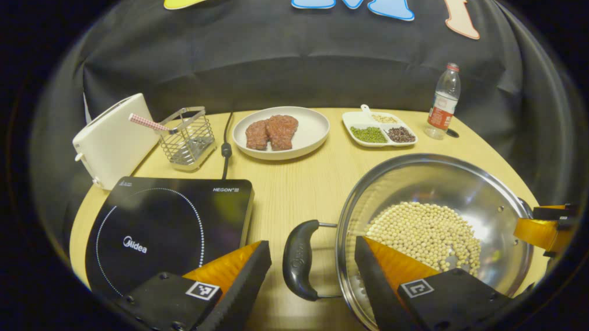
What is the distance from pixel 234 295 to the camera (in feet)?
0.238

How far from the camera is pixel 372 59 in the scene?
0.425 m

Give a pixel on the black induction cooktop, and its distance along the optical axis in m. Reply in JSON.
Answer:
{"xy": [161, 229], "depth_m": 0.176}

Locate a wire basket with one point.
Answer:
(187, 138)

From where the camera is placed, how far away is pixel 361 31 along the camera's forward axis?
36.5 centimetres

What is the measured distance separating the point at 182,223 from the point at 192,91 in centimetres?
51.6

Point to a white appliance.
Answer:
[112,138]

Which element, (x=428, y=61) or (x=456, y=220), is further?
(x=428, y=61)

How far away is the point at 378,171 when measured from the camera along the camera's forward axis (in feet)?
0.638

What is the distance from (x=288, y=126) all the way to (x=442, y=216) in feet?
1.202

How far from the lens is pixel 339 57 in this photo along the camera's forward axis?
431 millimetres

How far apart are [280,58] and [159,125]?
372mm

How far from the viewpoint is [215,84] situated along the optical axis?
49.3cm

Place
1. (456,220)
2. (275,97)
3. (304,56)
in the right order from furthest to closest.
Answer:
1. (275,97)
2. (304,56)
3. (456,220)

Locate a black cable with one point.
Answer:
(225, 149)

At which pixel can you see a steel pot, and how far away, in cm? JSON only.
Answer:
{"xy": [447, 182], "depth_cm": 20.4}

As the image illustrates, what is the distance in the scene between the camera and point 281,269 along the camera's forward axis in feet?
0.625

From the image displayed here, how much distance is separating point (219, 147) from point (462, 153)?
0.606m

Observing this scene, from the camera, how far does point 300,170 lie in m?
0.331

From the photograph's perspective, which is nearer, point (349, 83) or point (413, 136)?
point (413, 136)

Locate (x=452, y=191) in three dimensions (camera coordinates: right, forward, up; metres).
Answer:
(0.233, 0.202, -0.047)

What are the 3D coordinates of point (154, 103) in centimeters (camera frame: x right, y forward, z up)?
(-52.9, 51.1, 25.5)
